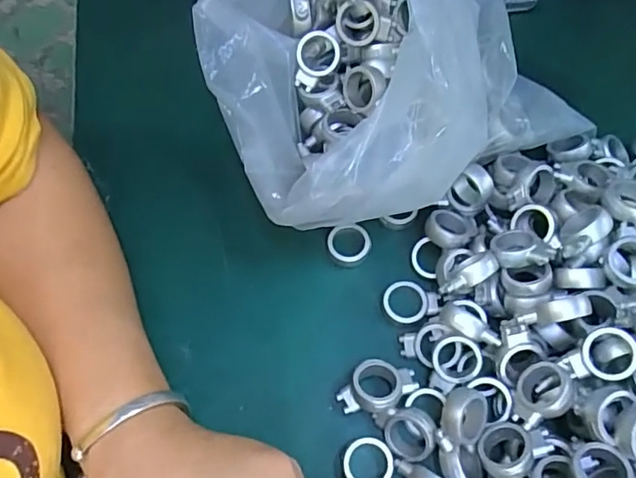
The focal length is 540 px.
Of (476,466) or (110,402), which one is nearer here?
(110,402)

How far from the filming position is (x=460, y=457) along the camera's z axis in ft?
0.887

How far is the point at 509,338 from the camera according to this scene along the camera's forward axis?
26.8cm

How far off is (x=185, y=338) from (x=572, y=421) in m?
0.212

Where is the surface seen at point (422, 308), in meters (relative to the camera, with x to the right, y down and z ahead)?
(0.060, 0.040, 0.306)

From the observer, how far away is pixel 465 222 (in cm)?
32.2

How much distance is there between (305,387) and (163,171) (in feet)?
0.542

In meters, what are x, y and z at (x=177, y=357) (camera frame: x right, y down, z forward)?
(-0.078, 0.066, 0.306)

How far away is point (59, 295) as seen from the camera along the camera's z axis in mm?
255

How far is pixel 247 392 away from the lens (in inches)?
11.74

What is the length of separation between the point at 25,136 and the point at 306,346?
0.178 metres

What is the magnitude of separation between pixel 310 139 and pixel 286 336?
12.2cm

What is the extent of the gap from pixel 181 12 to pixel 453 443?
1.125ft

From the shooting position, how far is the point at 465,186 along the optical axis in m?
0.320

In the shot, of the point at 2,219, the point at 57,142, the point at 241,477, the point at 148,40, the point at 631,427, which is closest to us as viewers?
the point at 241,477

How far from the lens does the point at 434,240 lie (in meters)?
0.310

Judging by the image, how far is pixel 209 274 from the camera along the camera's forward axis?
1.071 feet

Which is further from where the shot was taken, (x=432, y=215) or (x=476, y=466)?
(x=432, y=215)

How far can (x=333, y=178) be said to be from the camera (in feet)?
0.913

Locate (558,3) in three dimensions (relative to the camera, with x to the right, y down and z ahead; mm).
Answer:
(186, -181, 407)

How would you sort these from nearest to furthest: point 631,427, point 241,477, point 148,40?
1. point 241,477
2. point 631,427
3. point 148,40

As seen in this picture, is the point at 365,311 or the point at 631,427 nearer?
the point at 631,427
